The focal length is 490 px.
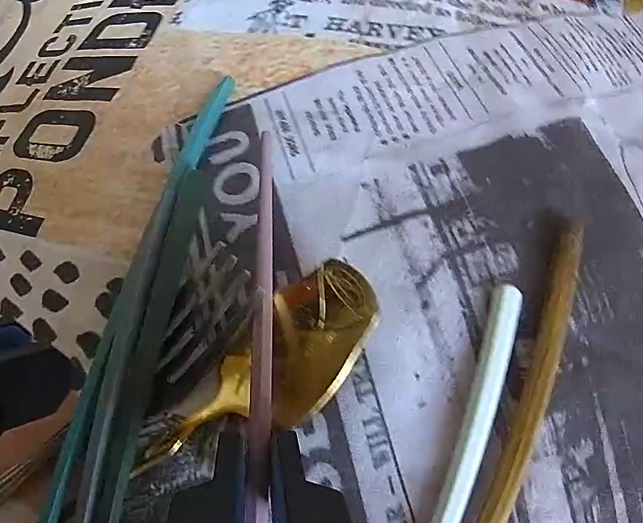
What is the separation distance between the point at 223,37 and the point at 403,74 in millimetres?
77

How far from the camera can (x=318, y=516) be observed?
8.1 cm

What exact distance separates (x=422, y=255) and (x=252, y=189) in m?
0.057

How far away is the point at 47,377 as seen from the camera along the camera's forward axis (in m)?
0.102

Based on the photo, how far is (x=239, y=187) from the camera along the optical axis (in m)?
0.156

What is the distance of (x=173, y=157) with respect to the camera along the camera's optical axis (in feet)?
0.539

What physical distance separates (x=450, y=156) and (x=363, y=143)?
2.8 cm

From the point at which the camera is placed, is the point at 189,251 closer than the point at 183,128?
Yes

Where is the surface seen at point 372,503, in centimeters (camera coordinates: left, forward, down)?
(-1.4, 11.4, 6.0)

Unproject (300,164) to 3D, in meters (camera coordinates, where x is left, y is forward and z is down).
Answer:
(0.006, 0.157, -0.031)

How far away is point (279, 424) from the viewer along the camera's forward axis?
11.9cm

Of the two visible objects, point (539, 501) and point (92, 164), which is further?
point (92, 164)

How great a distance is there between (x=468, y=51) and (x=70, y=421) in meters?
0.188

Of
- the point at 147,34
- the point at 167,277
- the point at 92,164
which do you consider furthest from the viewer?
the point at 147,34

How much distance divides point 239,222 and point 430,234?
0.057 m

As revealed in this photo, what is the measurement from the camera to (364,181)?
152 millimetres

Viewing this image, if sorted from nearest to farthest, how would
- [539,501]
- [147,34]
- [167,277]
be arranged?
[539,501] → [167,277] → [147,34]

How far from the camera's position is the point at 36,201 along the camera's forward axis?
6.52 inches

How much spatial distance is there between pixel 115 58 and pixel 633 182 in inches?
8.31

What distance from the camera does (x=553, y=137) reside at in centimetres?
15.4

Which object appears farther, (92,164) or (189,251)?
(92,164)

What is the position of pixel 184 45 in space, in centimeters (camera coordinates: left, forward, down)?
(5.4, 19.1, -9.4)

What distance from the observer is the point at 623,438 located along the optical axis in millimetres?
113
